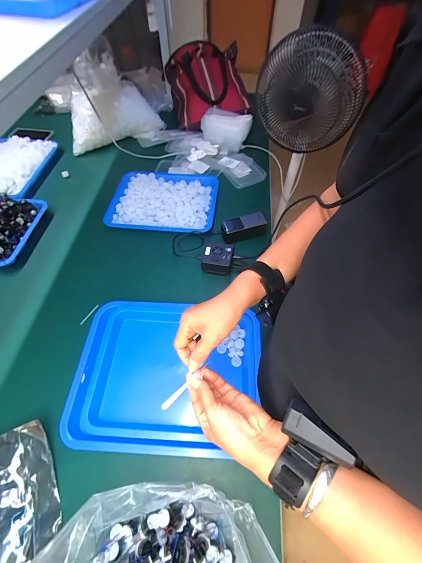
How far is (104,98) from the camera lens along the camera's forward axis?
32.84 inches

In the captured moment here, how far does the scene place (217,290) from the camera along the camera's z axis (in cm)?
71.1

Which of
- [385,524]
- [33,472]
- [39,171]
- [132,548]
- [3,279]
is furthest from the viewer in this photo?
[39,171]

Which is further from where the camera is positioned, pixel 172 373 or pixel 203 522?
pixel 172 373

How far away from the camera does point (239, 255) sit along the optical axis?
71.2cm

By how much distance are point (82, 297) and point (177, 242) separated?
0.295 meters

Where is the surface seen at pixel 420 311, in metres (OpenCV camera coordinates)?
(0.139, 0.020, 0.171)

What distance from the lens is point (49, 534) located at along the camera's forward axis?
429 mm

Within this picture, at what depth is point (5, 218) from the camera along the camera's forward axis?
72.2 centimetres

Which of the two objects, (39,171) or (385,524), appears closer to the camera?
(385,524)

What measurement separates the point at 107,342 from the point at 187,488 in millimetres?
325

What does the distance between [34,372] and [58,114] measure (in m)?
0.755

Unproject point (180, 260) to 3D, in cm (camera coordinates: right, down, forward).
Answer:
(-8.5, -5.9, 72.4)

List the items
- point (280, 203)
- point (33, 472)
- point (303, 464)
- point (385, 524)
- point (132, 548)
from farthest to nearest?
point (280, 203)
point (33, 472)
point (132, 548)
point (303, 464)
point (385, 524)

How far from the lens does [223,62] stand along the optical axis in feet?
3.407

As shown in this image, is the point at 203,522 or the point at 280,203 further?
the point at 280,203

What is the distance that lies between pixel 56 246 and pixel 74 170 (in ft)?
0.965

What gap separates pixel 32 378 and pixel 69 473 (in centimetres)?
22.1

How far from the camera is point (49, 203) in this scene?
0.799 metres

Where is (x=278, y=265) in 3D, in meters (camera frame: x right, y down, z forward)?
(0.101, -0.024, 0.387)

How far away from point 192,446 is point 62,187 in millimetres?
852

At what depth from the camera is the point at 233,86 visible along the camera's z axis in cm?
101.5

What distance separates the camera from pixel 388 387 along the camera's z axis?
0.581 ft
